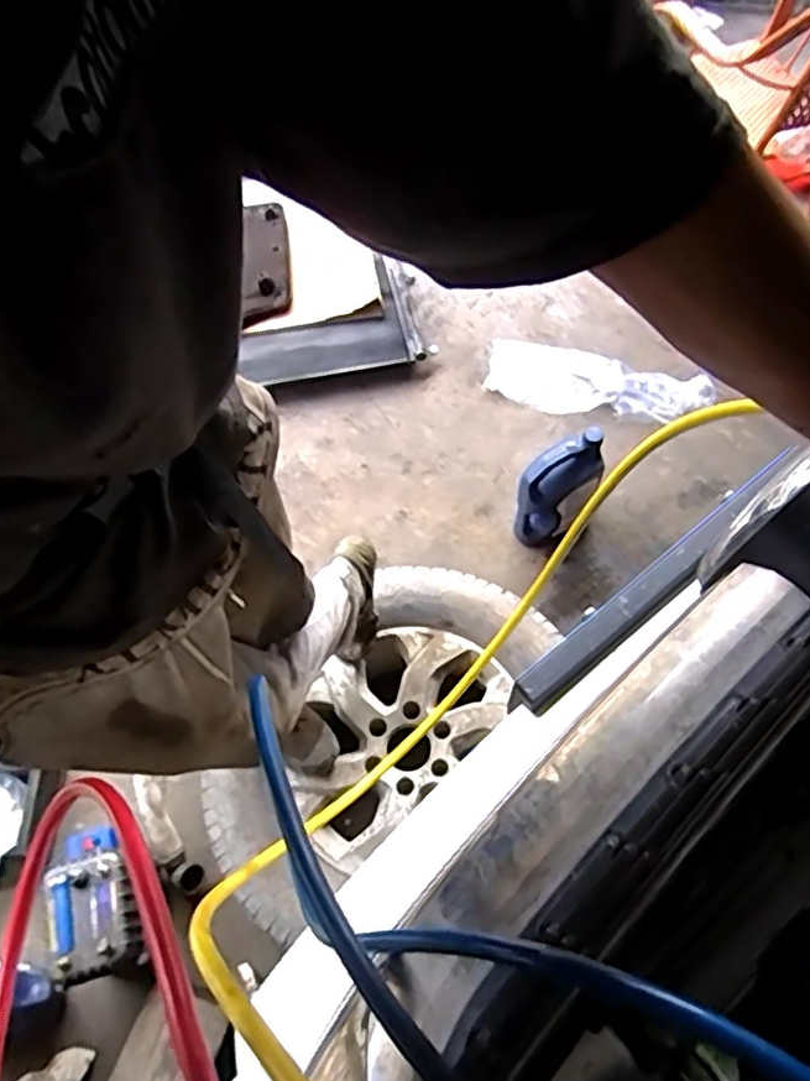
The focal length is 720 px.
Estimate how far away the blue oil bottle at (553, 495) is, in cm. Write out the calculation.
Edge pixels: (598, 427), (519, 542)
Real span ≈ 29.4 cm
Span in pixels = sqrt((598 - 519)^2 + (542 - 427)^2) = 140 px
Distance = focal length * real span / span in pixels = 720 * 29.4 / 140 = 151.2 cm
